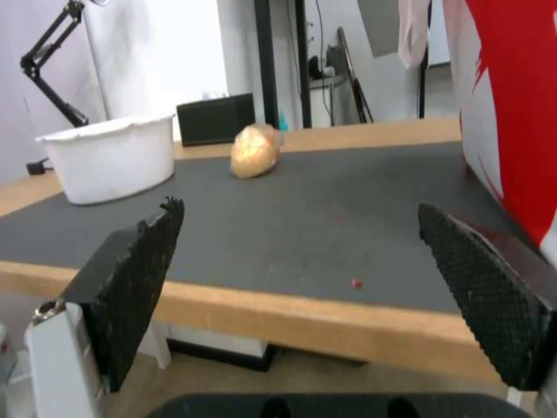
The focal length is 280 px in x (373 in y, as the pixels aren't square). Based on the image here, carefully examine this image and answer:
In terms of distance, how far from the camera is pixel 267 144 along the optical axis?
48.6cm

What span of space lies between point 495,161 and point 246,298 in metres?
0.220

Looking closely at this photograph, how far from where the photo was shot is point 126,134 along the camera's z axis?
18.05 inches

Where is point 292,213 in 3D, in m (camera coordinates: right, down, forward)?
(0.017, 0.005, 0.357)

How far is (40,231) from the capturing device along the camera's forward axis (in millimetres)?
434

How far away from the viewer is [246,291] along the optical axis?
9.77 inches

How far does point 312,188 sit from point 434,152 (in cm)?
22.3

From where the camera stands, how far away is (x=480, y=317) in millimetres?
88

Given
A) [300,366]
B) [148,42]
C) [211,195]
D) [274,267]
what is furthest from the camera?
[300,366]

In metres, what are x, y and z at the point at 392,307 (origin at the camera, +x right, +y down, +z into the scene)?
(0.085, 0.056, 0.209)

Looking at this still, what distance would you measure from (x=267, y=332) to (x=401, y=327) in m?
0.106

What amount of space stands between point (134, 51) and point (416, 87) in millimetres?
2525

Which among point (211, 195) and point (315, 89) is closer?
point (211, 195)

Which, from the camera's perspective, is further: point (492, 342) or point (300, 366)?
point (300, 366)

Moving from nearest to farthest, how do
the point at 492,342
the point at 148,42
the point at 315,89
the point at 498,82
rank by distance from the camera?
the point at 492,342, the point at 498,82, the point at 148,42, the point at 315,89

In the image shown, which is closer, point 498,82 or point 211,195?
point 498,82

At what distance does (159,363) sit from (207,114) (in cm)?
95.6

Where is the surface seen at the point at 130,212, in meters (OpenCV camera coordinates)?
(-0.232, 0.006, 0.441)

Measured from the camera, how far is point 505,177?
0.216 m

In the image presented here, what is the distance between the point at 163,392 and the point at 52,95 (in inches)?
36.93

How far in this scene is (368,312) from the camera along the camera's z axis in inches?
8.27

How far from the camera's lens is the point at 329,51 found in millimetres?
2585

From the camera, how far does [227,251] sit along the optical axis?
0.305m
